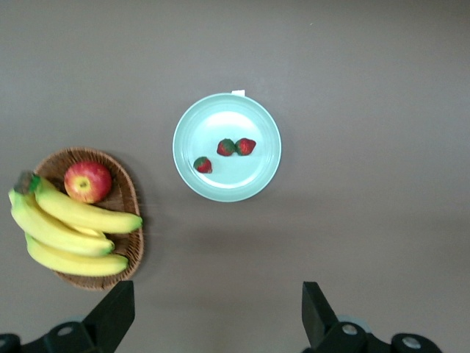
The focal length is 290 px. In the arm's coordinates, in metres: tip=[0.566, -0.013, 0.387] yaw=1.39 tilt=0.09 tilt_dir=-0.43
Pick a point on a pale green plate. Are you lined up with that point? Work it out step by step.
Pale green plate: at (221, 118)
Spot straight below the gripper: (236, 177)
Offset right in the image ≈ -0.025 m
Offset up in the image ≈ 0.110 m
Image right, in the arm's axes = (cos(yaw), sin(yaw)) = (cos(1.39), sin(1.39)) = (0.180, 0.984)
Image up, in the arm's axes = (-sin(yaw), cos(yaw)) = (-0.984, 0.180)
Move = offset right × image right + offset up × image up = -0.025 × (0.180, 0.984) + 0.110 × (-0.984, 0.180) = (-0.113, -0.005) m
New position = tip + move = (0.566, -0.013) + (-0.113, -0.005) = (0.453, -0.018) m
Distance to move = √((-0.113)² + (-0.005)²) = 0.113 m
Lined up (within 0.02 m)? 0.113 ≥ 0.02, so no
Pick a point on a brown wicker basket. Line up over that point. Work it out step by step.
Brown wicker basket: at (126, 197)
Spot straight below the gripper: (236, 177)
Offset right in the image ≈ -0.210 m
Offset up in the image ≈ -0.032 m
Image right, in the arm's axes = (cos(yaw), sin(yaw)) = (cos(1.39), sin(1.39)) = (0.180, 0.984)
Image up, in the arm's axes = (-sin(yaw), cos(yaw)) = (-0.984, 0.180)
Move = offset right × image right + offset up × image up = -0.210 × (0.180, 0.984) + (-0.032) × (-0.984, 0.180) = (-0.006, -0.212) m
New position = tip + move = (0.566, -0.013) + (-0.006, -0.212) = (0.560, -0.225) m
Distance to move = √((-0.006)² + (-0.212)²) = 0.212 m
Already lined up (within 0.02 m)? 0.212 ≥ 0.02, so no
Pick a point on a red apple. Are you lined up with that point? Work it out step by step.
Red apple: at (87, 182)
Spot straight below the gripper: (236, 177)
Offset right in the image ≈ -0.254 m
Offset up in the image ≈ 0.007 m
Image right, in the arm's axes = (cos(yaw), sin(yaw)) = (cos(1.39), sin(1.39)) = (0.180, 0.984)
Image up, in the arm's axes = (-sin(yaw), cos(yaw)) = (-0.984, 0.180)
Move = offset right × image right + offset up × image up = -0.254 × (0.180, 0.984) + 0.007 × (-0.984, 0.180) = (-0.053, -0.249) m
New position = tip + move = (0.566, -0.013) + (-0.053, -0.249) = (0.513, -0.262) m
Distance to move = √((-0.053)² + (-0.249)²) = 0.255 m
Lined up (within 0.02 m)? 0.255 ≥ 0.02, so no
